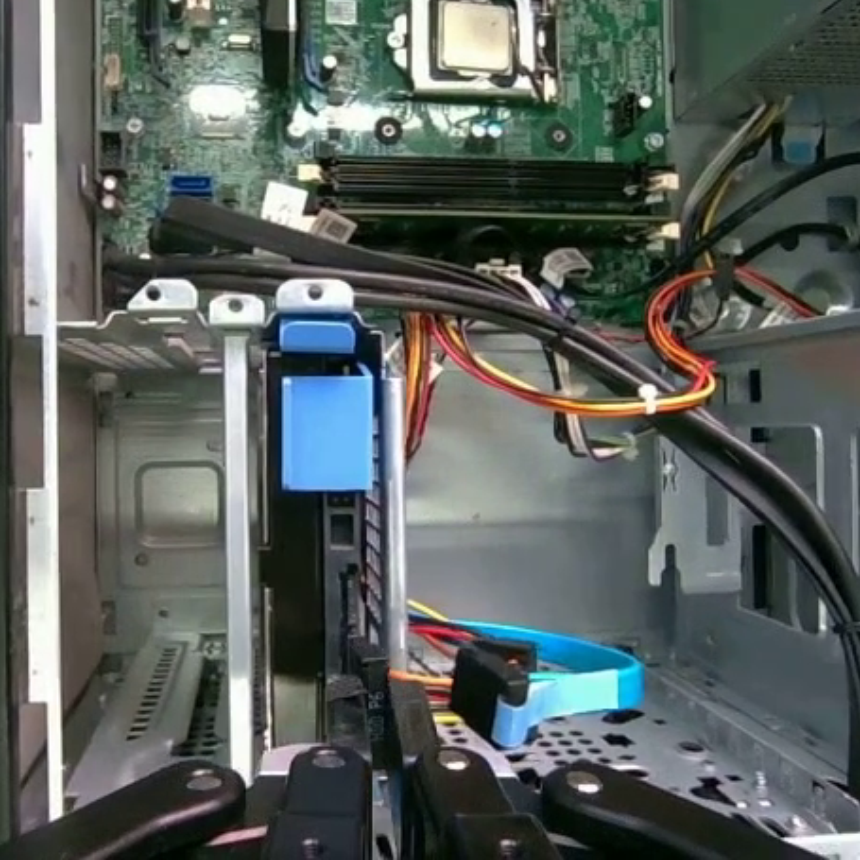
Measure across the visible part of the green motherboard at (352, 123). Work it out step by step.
True size ≈ 24.3 cm
Endpoints: (101, 123), (666, 123)
Size in pixels = 666 - 101 = 565 px
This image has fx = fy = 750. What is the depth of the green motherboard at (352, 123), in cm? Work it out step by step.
Depth = focal length · true size / size in pixels = 750 · 24.3 / 565 = 32.3 cm
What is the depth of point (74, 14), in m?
0.268
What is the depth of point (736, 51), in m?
0.294
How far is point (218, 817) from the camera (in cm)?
10.0
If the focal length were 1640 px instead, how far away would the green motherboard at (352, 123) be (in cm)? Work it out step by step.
Depth = focal length · true size / size in pixels = 1640 · 24.3 / 565 = 70.5 cm
